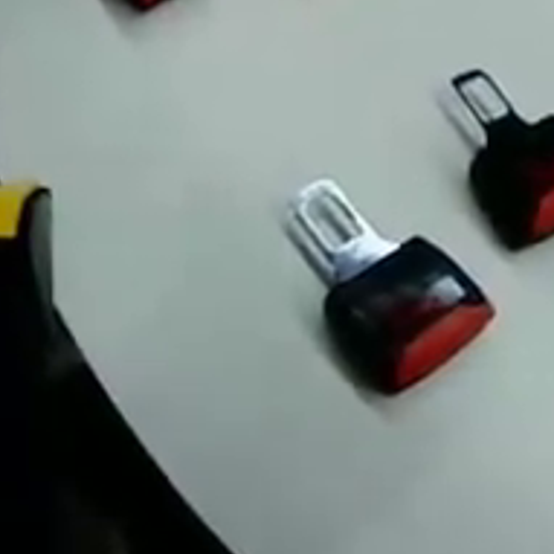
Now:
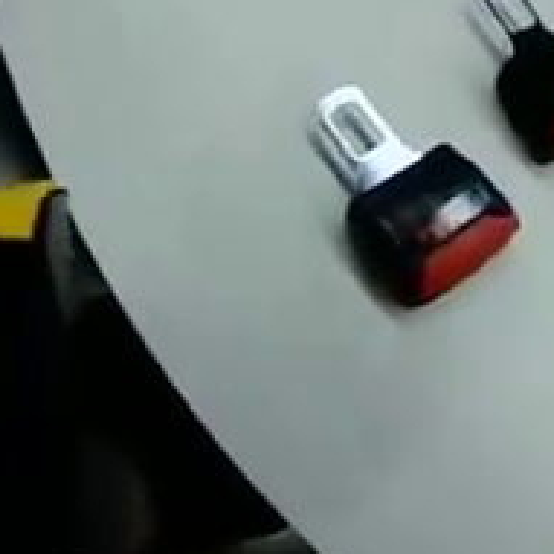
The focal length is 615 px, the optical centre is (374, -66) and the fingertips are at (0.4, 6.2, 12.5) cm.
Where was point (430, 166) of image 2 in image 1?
[405, 257]
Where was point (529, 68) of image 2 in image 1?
[502, 157]
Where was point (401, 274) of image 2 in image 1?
[379, 362]
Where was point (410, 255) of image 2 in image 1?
[387, 343]
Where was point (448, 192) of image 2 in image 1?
[423, 282]
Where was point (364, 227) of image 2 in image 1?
[341, 317]
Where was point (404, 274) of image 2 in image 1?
[382, 362]
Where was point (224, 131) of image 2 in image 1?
[203, 223]
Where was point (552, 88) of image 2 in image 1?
[525, 177]
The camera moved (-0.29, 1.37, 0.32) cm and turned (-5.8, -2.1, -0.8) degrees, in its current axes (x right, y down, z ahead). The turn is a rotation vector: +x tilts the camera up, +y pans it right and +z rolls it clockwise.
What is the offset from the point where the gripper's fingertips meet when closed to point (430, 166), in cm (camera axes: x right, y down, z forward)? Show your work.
Match in image 1: (405, 257)
Lens distortion: too large to triangulate
Depth ≈ 20.6 cm
Right of the camera ≈ 2.0 cm
Down from the camera ≈ 8.2 cm
Offset = (right, down, depth) - fingertips = (2.0, 8.2, 20.6) - (0.4, 6.2, 12.5) = (1.6, 2.0, 8.1) cm
Between the fingers? no
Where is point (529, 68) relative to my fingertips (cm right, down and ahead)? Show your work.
Match in image 1: (502, 157)
Lens distortion: too large to triangulate
Depth ≈ 24.3 cm
Right of the camera ≈ 6.3 cm
Down from the camera ≈ 5.5 cm
Offset = (right, down, depth) - fingertips = (6.3, 5.5, 24.3) - (0.4, 6.2, 12.5) = (5.9, -0.7, 11.8) cm
Between the fingers? no
